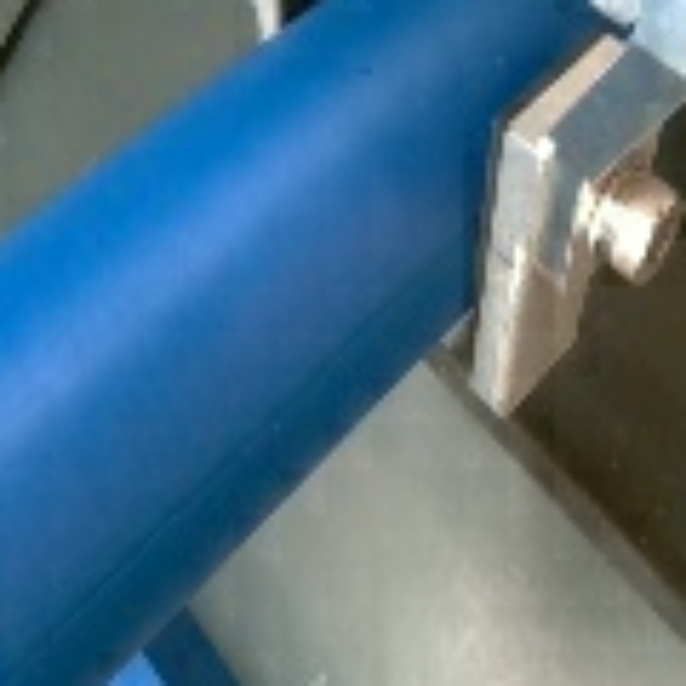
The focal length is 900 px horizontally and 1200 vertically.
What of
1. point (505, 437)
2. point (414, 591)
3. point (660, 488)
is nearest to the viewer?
point (505, 437)

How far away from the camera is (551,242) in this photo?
0.12 m

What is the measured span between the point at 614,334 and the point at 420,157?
199 mm

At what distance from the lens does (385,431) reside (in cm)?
33.9

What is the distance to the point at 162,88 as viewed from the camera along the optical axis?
0.41 meters

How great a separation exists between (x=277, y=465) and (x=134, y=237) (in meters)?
0.03

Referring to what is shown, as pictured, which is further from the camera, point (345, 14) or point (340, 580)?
point (340, 580)

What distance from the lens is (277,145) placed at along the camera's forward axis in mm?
117

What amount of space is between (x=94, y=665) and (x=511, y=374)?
0.07m

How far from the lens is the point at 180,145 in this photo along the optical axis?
117mm

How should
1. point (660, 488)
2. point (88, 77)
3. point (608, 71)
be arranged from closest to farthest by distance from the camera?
point (608, 71)
point (660, 488)
point (88, 77)

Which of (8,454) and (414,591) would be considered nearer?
(8,454)

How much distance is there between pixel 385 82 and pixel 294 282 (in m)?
0.03

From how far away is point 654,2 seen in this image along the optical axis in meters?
0.11

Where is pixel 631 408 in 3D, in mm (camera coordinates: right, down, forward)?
(97, 17, 298)

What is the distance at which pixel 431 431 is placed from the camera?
0.33m

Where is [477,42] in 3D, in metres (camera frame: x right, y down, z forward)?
(0.020, -0.033, 0.133)

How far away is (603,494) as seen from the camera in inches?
11.68

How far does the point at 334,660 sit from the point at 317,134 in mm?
239

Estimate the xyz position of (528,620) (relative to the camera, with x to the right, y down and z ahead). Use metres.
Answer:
(0.065, 0.072, 0.306)

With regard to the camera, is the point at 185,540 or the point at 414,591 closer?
the point at 185,540

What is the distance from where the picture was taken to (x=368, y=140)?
0.396 feet
